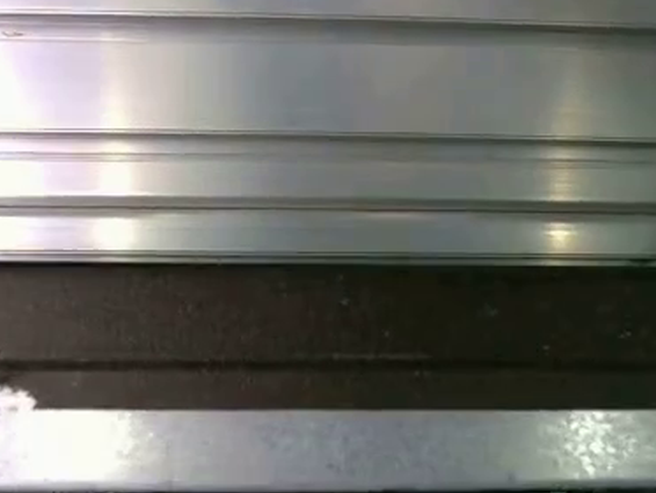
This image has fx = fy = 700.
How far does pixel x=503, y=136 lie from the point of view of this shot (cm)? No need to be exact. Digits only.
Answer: 24
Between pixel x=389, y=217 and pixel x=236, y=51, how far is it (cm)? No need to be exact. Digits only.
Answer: 8
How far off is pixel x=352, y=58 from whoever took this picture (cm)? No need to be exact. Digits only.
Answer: 24
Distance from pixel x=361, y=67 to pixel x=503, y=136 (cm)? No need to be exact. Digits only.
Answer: 5
